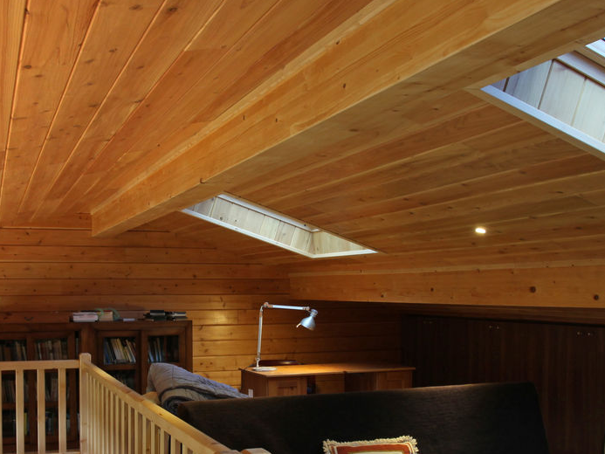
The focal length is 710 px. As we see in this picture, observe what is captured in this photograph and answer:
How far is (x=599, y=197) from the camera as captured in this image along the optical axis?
2971 millimetres

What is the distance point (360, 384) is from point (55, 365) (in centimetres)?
311

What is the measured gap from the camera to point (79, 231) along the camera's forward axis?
6.10 meters

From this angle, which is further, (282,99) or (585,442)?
(585,442)

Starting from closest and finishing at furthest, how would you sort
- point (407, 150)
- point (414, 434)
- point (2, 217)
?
1. point (407, 150)
2. point (414, 434)
3. point (2, 217)

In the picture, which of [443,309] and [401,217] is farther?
[443,309]

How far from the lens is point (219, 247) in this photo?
21.6 ft

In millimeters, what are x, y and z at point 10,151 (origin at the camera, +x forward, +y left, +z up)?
(2481, 1050, 269)

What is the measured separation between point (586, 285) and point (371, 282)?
1939mm

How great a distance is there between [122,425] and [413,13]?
261cm

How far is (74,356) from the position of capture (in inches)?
228

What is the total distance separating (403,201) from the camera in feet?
12.1

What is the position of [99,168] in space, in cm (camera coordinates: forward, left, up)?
(320, 93, 26)

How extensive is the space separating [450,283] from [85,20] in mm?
3763

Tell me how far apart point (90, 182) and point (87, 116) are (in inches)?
59.4

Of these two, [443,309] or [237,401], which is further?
[443,309]

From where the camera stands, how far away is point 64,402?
14.7 feet

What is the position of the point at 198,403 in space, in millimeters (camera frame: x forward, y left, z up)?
(3352, 508, -862)

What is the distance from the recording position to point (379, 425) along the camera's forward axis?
12.1 ft

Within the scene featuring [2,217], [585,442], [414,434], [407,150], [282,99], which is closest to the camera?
[282,99]

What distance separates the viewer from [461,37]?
1.39 meters

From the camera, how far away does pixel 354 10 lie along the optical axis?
5.34ft

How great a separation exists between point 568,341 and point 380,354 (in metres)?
2.07
